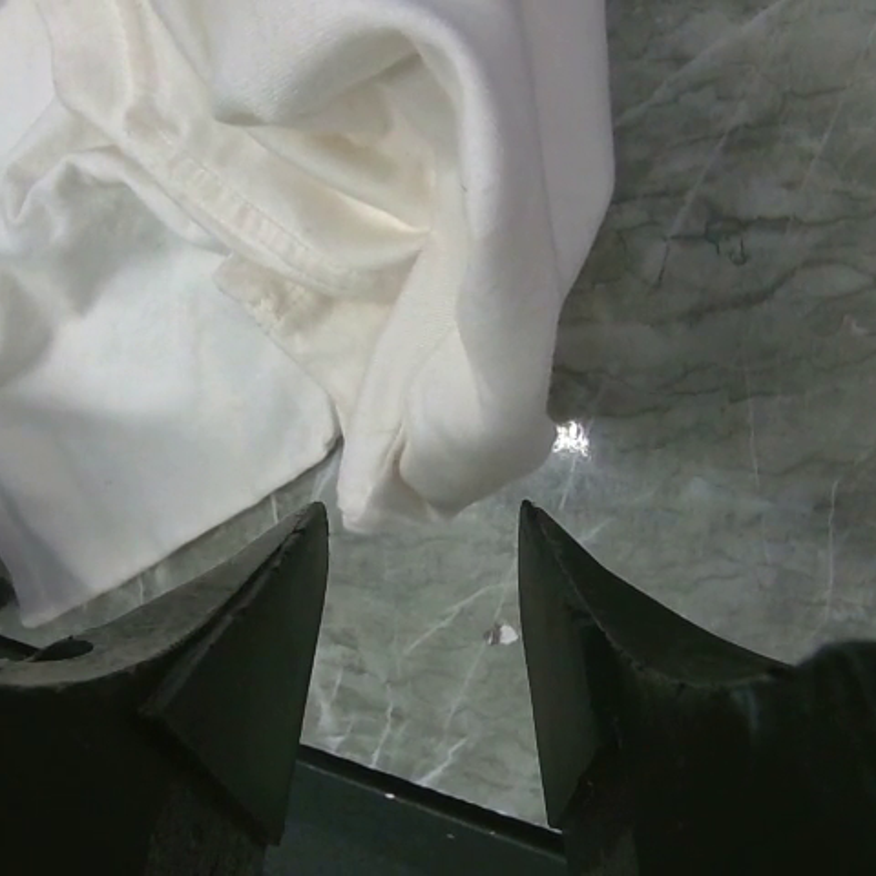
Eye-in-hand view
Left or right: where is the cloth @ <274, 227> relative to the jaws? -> left
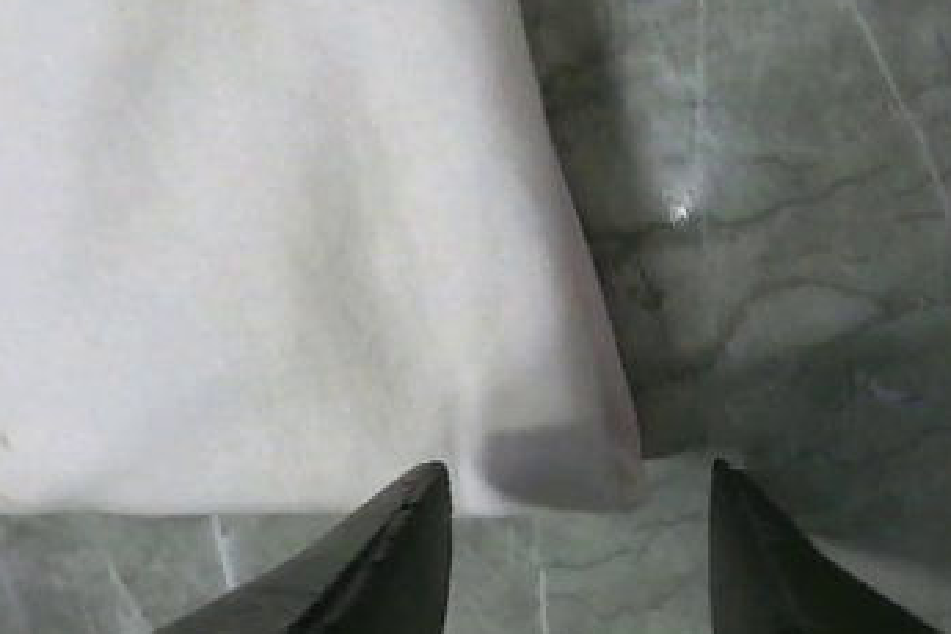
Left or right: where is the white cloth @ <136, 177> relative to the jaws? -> left
